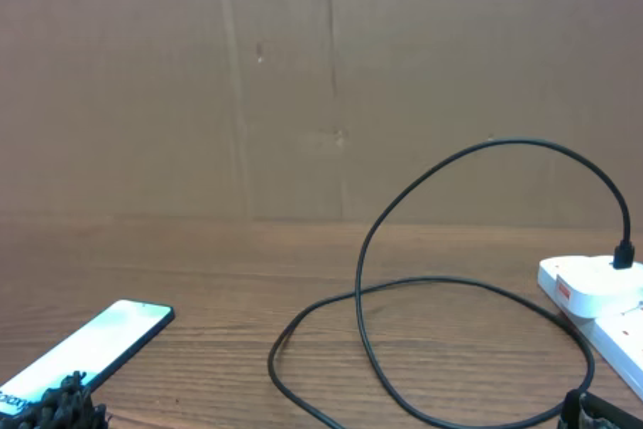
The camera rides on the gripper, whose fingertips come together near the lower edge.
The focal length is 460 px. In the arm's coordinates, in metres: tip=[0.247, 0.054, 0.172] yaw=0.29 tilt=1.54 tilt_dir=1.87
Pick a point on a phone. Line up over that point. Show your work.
Phone: at (100, 348)
Where the gripper would land: below the picture
Gap right in the picture ≈ -0.230 m
Gap up in the picture ≈ 0.258 m
Picture right, in the arm's axes = (cos(yaw), sin(yaw)) = (cos(0.29), sin(0.29)) = (0.958, 0.286)
Picture up, in the arm's axes = (-sin(yaw), cos(yaw)) = (-0.286, 0.958)
Move = gap right * picture right + gap up * picture up = -0.230 * (0.958, 0.286) + 0.258 * (-0.286, 0.958) = (-0.294, 0.181) m
New position = tip + move = (0.247, 0.054) + (-0.294, 0.181) = (-0.047, 0.235) m
Length of the move = sqrt((-0.294)^2 + 0.181^2) = 0.345 m
Already lined up (within 0.02 m)? 0.345 >= 0.02, so no
